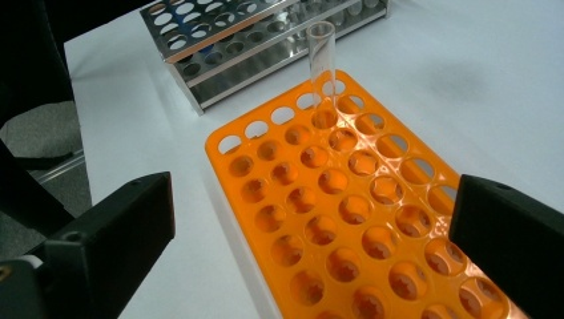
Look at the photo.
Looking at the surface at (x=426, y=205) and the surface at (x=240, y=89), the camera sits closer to the surface at (x=426, y=205).
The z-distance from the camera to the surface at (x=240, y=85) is 30 cm.
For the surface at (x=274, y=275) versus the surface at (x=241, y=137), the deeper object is the surface at (x=241, y=137).
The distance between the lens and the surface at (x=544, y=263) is 6 cm.
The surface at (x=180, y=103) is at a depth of 32 cm.
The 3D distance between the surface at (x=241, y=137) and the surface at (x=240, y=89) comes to 12 cm.
